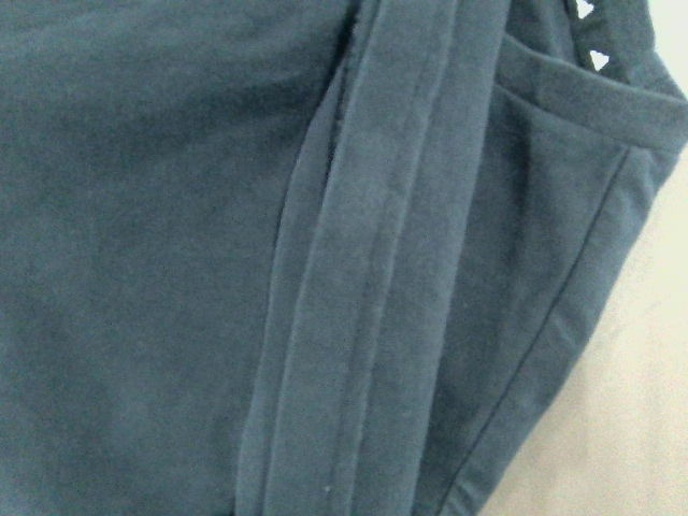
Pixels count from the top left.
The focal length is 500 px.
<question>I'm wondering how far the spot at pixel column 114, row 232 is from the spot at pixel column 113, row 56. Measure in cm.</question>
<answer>about 4.6 centimeters</answer>
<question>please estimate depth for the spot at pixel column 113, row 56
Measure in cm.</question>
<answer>about 12.9 centimeters</answer>
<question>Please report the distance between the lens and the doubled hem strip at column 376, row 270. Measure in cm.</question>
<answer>about 13.7 centimeters</answer>
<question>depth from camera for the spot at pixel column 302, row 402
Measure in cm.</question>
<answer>about 13.3 centimeters</answer>
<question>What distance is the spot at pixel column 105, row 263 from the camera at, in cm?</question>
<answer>about 13.3 centimeters</answer>
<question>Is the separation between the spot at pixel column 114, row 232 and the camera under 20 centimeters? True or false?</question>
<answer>true</answer>
